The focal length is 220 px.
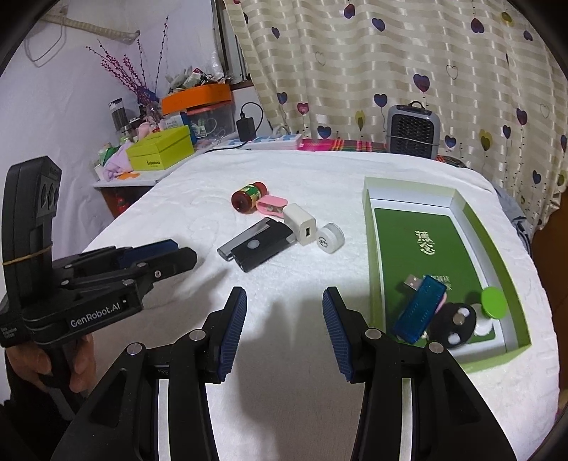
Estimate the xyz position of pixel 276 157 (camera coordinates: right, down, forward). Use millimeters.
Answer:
(-14, -172, 444)

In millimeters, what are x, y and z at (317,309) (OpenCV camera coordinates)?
(29, 61, 177)

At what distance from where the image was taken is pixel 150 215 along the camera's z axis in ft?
1.131

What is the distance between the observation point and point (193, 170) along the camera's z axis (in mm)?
466

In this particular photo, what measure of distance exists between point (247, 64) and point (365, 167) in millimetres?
639

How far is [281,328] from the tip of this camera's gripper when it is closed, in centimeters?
5.4

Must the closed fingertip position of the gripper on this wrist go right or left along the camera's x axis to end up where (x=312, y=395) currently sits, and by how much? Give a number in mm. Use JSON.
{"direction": "right", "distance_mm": 19}

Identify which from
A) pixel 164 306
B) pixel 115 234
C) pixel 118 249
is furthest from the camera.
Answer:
pixel 115 234

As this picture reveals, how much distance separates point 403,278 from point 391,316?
0.045 meters

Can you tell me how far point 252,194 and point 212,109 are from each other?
64.4cm

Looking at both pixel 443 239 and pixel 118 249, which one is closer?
pixel 118 249

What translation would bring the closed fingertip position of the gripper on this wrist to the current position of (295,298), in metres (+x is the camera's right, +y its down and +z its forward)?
(0.010, 0.018, 0.060)

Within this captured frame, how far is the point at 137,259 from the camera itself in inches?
6.27

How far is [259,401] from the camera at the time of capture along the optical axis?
0.398 ft

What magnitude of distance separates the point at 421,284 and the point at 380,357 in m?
0.104

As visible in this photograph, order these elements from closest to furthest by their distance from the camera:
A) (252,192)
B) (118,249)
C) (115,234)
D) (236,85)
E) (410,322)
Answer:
(410,322) → (118,249) → (252,192) → (115,234) → (236,85)

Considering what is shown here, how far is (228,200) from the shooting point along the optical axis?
333 mm

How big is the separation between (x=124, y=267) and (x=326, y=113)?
2.316 feet

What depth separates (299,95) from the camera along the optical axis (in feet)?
2.178

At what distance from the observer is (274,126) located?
0.734 meters

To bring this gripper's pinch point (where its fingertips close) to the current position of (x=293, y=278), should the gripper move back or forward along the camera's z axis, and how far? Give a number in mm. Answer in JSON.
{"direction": "forward", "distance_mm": 78}

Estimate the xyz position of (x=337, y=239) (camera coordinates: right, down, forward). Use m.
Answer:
(0.054, 0.002, 0.212)

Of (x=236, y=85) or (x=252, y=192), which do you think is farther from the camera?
(x=236, y=85)

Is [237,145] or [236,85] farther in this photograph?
[236,85]

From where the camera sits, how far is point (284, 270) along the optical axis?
216 mm

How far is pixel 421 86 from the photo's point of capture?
46.8 cm

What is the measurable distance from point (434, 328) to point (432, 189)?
0.206 m
